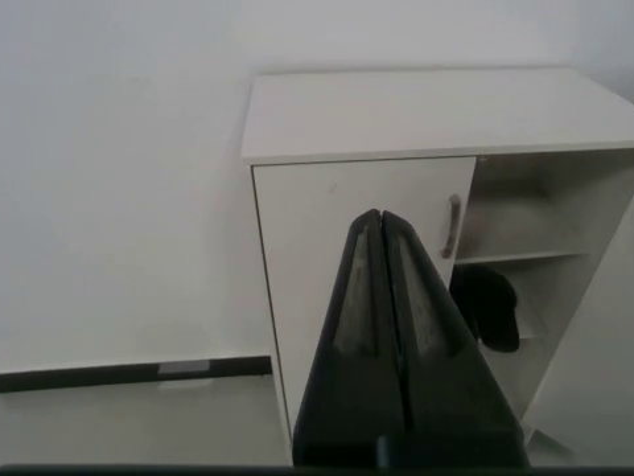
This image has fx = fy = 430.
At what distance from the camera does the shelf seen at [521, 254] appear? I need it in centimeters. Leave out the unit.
52.7
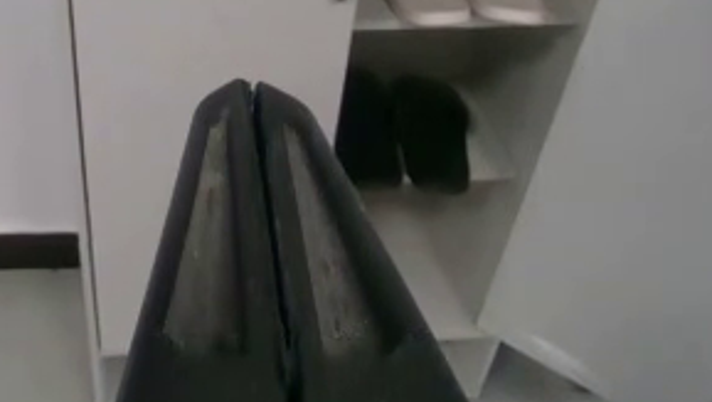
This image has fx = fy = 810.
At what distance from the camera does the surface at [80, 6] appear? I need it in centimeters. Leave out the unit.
53.2
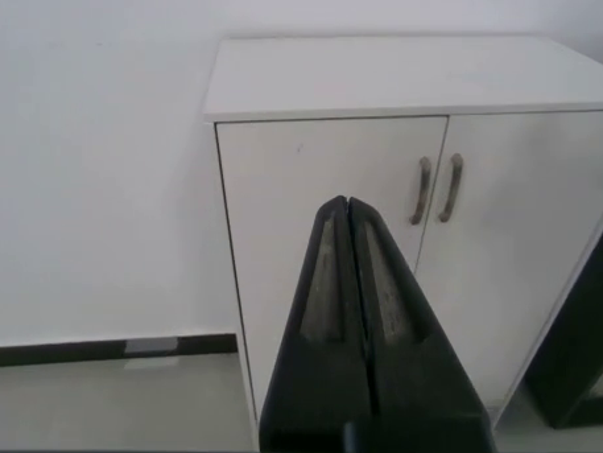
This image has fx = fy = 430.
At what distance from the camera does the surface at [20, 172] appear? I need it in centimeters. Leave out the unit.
62.6
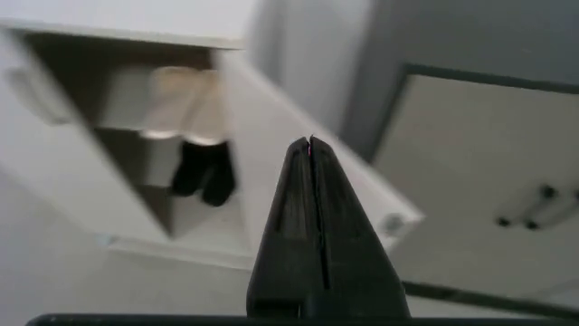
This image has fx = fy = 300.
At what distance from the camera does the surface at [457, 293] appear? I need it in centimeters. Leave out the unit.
88.9
